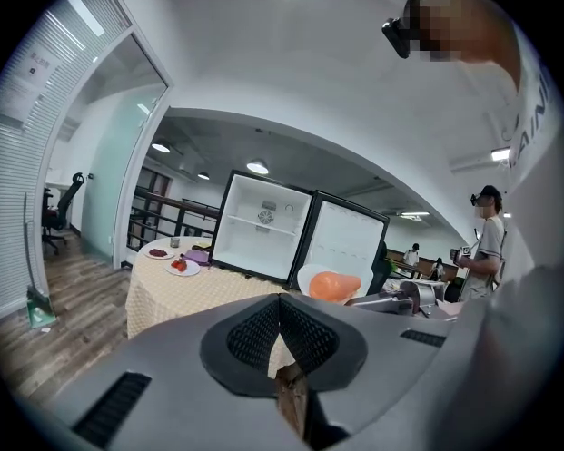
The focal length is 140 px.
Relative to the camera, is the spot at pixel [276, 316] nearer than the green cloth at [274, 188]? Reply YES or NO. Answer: I don't see a green cloth.
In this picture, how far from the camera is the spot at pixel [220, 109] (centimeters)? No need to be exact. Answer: 119 centimetres
